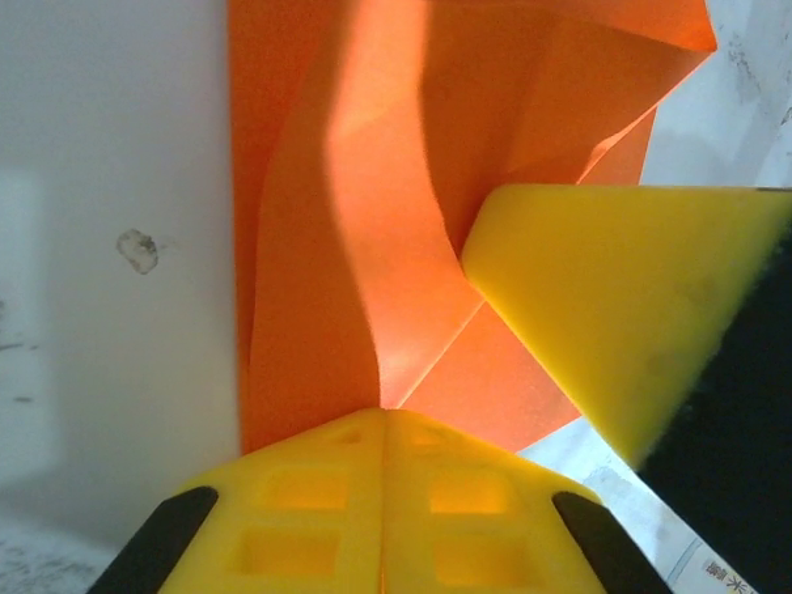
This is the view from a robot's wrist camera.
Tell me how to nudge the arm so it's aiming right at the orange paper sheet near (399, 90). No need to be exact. right 0.00 m, then up 0.06 m
